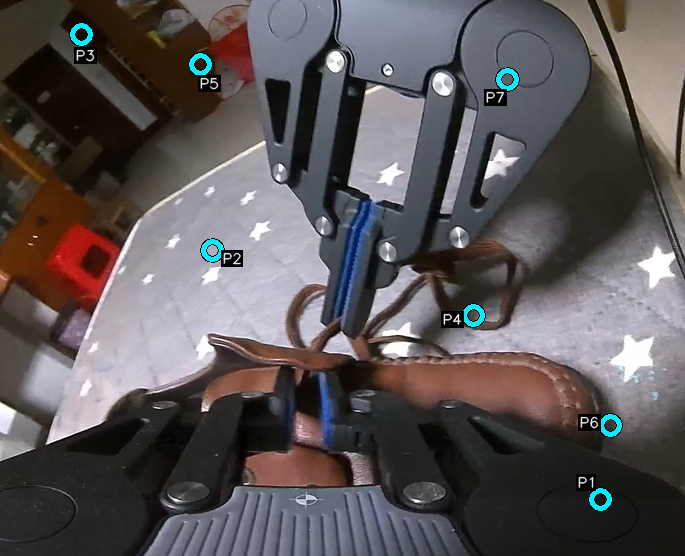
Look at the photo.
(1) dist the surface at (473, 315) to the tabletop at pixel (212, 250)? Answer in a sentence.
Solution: The tabletop at pixel (212, 250) lies at a distance from the surface at (473, 315) of about 273 millimeters.
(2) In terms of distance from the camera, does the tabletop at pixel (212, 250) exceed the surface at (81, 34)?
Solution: no
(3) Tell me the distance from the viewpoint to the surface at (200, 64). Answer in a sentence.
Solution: The range from the camera to the surface at (200, 64) is 3232 millimeters.
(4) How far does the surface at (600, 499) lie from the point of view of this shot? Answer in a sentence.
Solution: The camera is separated from the surface at (600, 499) by 48 millimeters.
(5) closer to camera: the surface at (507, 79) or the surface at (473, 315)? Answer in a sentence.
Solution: In the depth comparison of the surface at (507, 79) and the surface at (473, 315), the closer one is the surface at (507, 79).
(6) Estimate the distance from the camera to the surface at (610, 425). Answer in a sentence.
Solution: The distance between the lens and the surface at (610, 425) is 126 millimeters.
